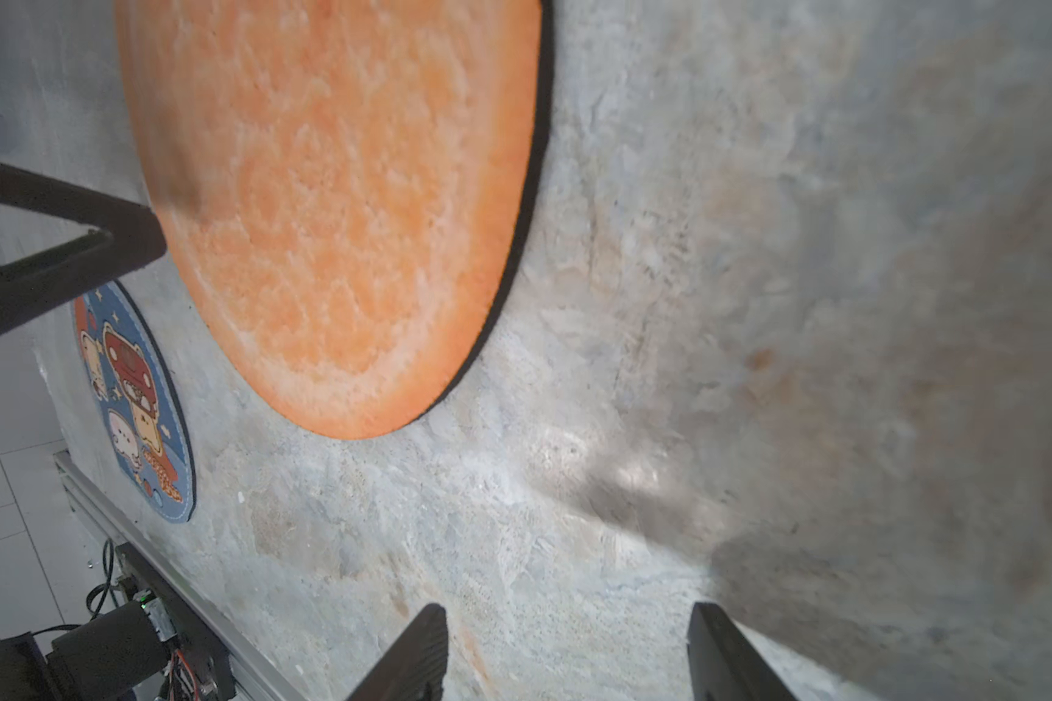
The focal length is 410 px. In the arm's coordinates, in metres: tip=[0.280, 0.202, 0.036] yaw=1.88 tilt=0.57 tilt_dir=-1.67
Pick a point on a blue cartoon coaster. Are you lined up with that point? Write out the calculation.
Blue cartoon coaster: at (119, 354)
Going straight down, the gripper lands at: (613, 557)
Offset right in the image ~ -0.378 m
Offset up in the image ~ 0.018 m
Image right, in the arm's axes = (cos(yaw), sin(yaw)) = (cos(1.88), sin(1.88)) = (-0.304, 0.953)
Image up, in the arm's axes = (-sin(yaw), cos(yaw)) = (-0.953, -0.304)
Move = offset right * image right + offset up * image up = -0.378 * (-0.304, 0.953) + 0.018 * (-0.953, -0.304) = (0.098, -0.366) m
Goal = tip + move = (0.280, 0.202) + (0.098, -0.366) = (0.378, -0.164) m
Length of the move = sqrt(0.098**2 + (-0.366)**2) = 0.379 m
Lined up (within 0.02 m)? 0.379 >= 0.02, so no
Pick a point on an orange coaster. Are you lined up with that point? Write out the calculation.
Orange coaster: at (335, 125)
Going straight down, the gripper lands at: (613, 557)
Offset right in the image ~ -0.087 m
Offset up in the image ~ 0.111 m
Image right, in the arm's axes = (cos(yaw), sin(yaw)) = (cos(1.88), sin(1.88)) = (-0.304, 0.953)
Image up, in the arm's axes = (-sin(yaw), cos(yaw)) = (-0.953, -0.304)
Move = offset right * image right + offset up * image up = -0.087 * (-0.304, 0.953) + 0.111 * (-0.953, -0.304) = (-0.079, -0.117) m
Goal = tip + move = (0.280, 0.202) + (-0.079, -0.117) = (0.201, 0.085) m
Length of the move = sqrt((-0.079)**2 + (-0.117)**2) = 0.141 m
Lined up (within 0.02 m)? 0.141 >= 0.02, so no
